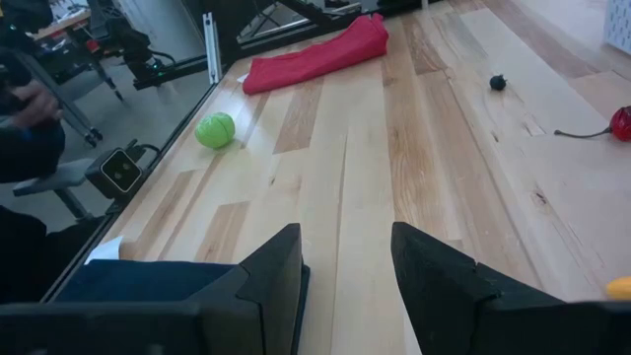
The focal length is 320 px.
In camera coordinates, the tiny dark ball at column 498, row 82 has a depth of 32.8 centimetres.
In the gripper's frame, the tiny dark ball at column 498, row 82 sits relative to its pointing line, up or down, at 3.4 centimetres up.
The sideways correction needed to align the end effector with the tiny dark ball at column 498, row 82 is 17.5 centimetres right.
